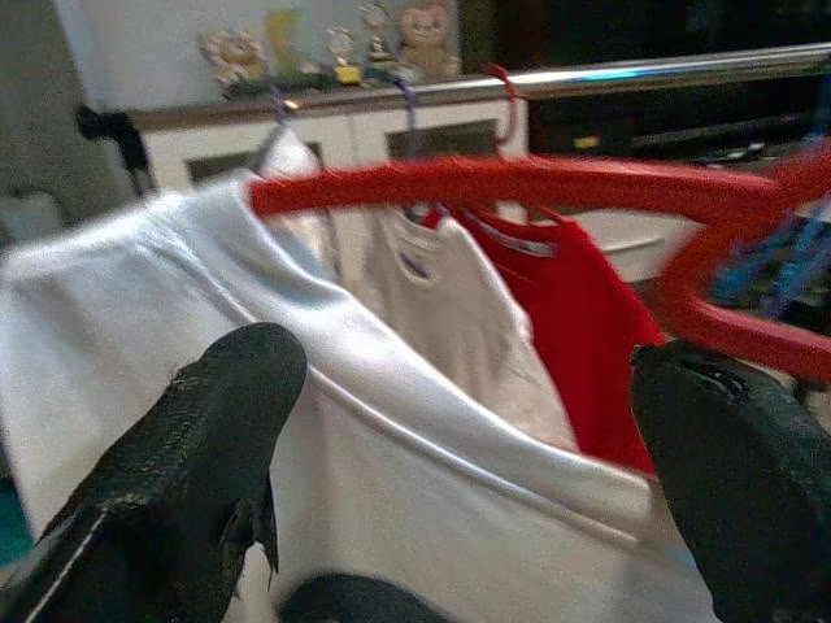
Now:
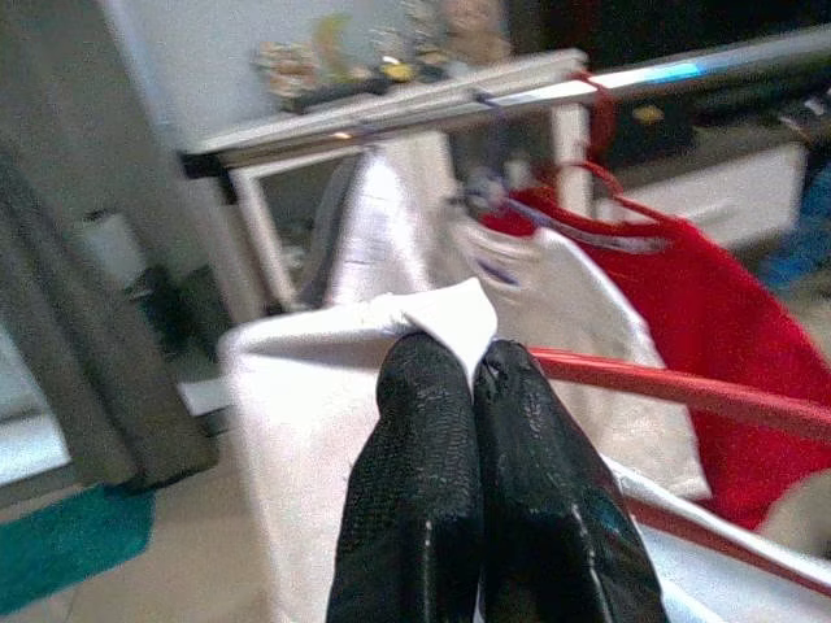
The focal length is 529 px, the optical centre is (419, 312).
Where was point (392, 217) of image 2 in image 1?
hidden
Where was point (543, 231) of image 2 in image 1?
[448, 221]
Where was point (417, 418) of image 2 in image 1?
on the gripper
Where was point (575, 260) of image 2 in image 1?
[476, 251]
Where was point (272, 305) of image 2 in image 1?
hidden
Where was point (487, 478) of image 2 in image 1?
on the gripper
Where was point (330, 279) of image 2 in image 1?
hidden
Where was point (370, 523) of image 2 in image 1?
on the gripper
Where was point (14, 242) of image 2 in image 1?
out of view
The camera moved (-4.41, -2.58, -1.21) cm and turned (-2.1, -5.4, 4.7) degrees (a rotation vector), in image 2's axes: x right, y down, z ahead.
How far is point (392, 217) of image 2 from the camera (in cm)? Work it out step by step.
In image 1: hidden, so can't triangulate
Depth by eye ~ 44.6 cm
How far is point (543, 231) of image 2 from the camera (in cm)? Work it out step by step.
In image 1: (448, 221)
Lens distortion: small
Corrected for the turn = (448, 221) rotated by (2.1, 5.4, -4.7) degrees = (490, 196)
Shift in x = 490 - 543 = -53 px
Pixels from centre = 490 - 419 = 71 px
Depth = (focal length * move right - pixels from centre * move ahead) / shift = (529 * (-4.41) - 71 * (-1.21)) / (-53) = (-2332.89 - (-85.91)) / (-53) = -2246.98 / (-53) = 42.4 cm
